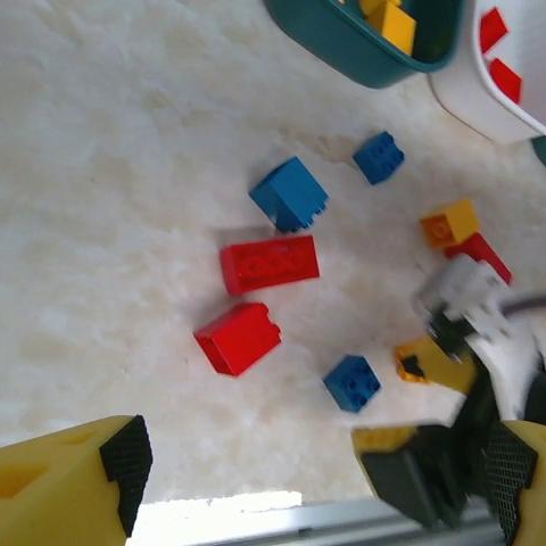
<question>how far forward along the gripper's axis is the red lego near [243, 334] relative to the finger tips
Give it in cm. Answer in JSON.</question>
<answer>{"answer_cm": 16.2}</answer>
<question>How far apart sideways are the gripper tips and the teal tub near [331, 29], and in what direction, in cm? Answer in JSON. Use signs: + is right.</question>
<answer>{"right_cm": 0.9}</answer>
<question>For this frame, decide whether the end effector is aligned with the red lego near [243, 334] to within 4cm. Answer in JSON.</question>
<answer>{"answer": false}</answer>
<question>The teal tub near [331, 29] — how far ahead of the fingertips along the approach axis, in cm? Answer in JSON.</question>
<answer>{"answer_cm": 30.4}</answer>
